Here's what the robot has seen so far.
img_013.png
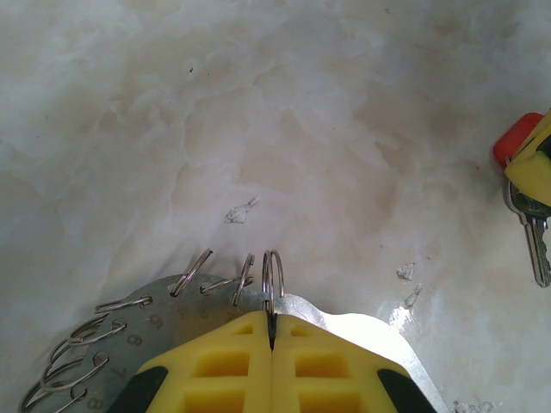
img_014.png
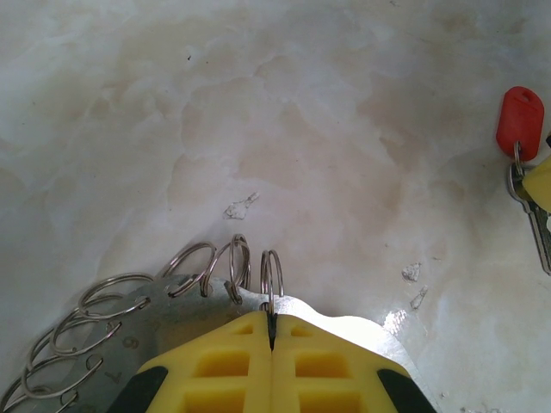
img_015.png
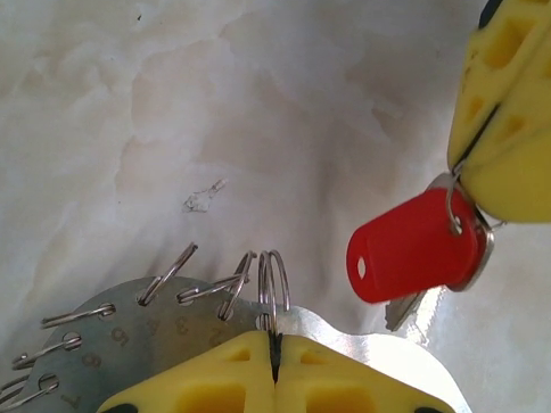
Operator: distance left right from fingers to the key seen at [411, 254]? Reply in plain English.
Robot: Should be 3.2cm to the right.
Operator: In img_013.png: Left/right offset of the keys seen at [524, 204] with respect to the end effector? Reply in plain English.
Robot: About 11.9cm to the right.
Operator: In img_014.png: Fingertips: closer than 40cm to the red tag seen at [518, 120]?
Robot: Yes.
